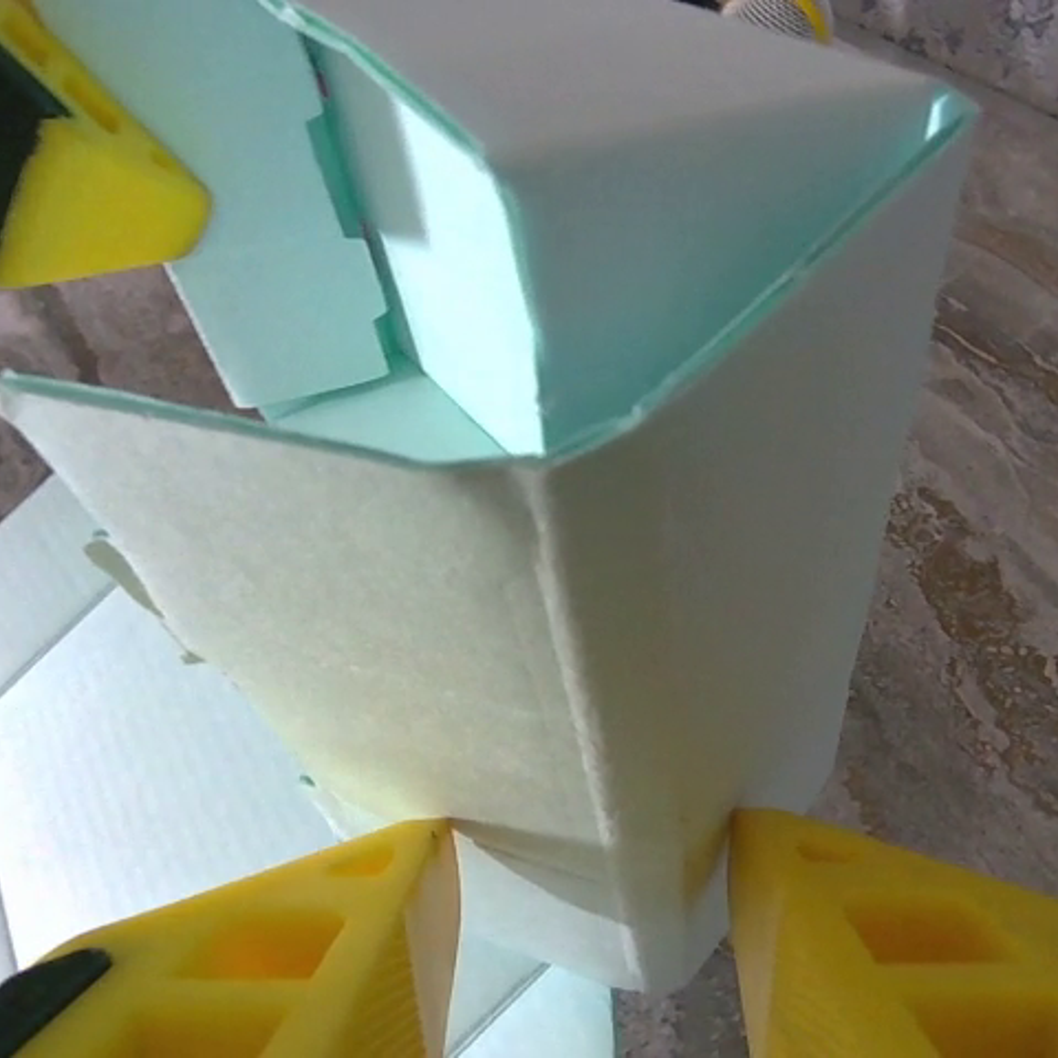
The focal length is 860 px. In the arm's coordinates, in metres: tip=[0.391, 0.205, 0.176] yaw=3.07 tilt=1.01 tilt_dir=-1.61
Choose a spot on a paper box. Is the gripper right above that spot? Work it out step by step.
Paper box: pixel (578, 649)
Spot straight below the gripper: (594, 855)
Offset right in the image ≈ 0.001 m
Offset up in the image ≈ 0.006 m
Image right, in the arm's axes = (cos(yaw), sin(yaw)) = (cos(3.07), sin(3.07)) = (-0.997, 0.072)
Image up, in the arm's axes = (-sin(yaw), cos(yaw)) = (-0.072, -0.997)
Move = offset right × image right + offset up × image up = 0.001 × (-0.997, 0.072) + 0.006 × (-0.072, -0.997) = (-0.001, -0.006) m
New position = tip + move = (0.391, 0.205) + (-0.001, -0.006) = (0.390, 0.199) m
Length of the move = √((-0.001)² + (-0.006)²) = 0.006 m
Lined up (within 0.02 m)? 0.006 < 0.02, so yes
